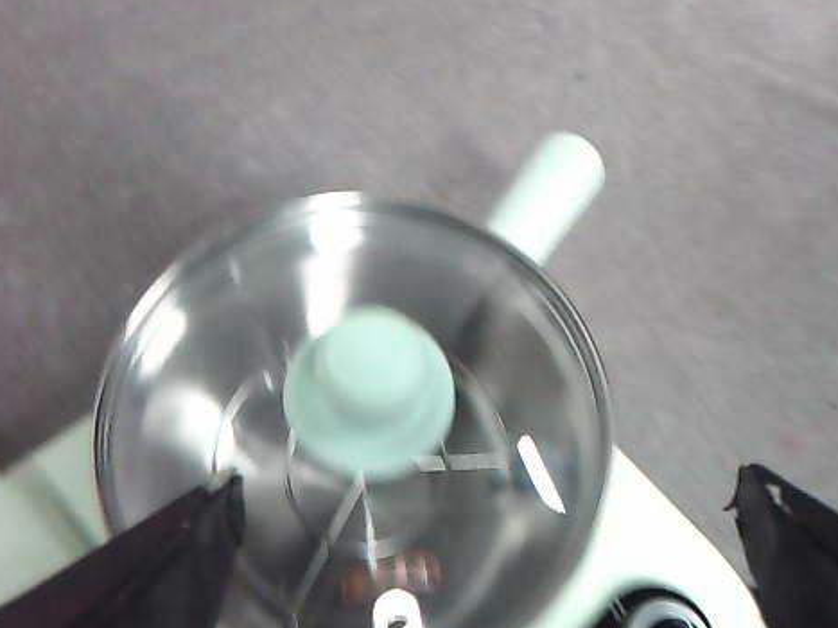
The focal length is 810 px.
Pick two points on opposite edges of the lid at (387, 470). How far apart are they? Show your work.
Physical span: about 15.8 cm
Edges: (198, 248), (520, 625)
Span in the image = sqrt((520 - 198)^2 + (625 - 248)^2) = 496 px
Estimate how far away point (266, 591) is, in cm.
23.5
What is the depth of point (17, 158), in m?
0.442
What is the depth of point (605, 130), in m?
0.515
